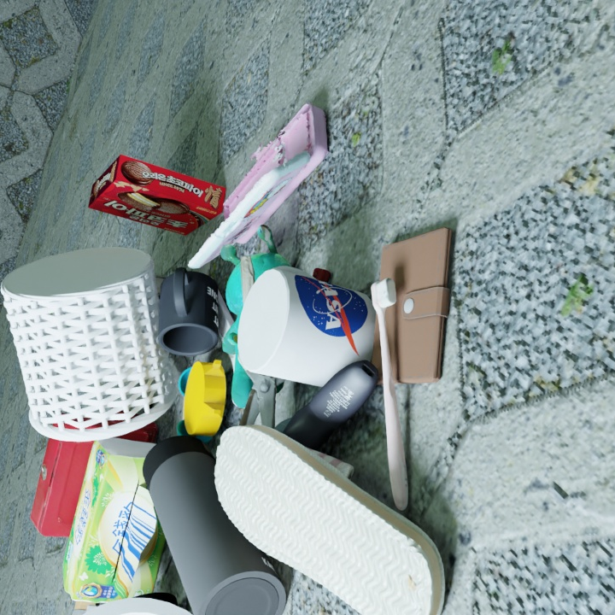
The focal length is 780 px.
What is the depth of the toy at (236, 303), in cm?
81.3
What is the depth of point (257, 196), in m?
0.852
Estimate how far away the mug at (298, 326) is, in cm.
70.1
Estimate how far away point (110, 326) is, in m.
1.074
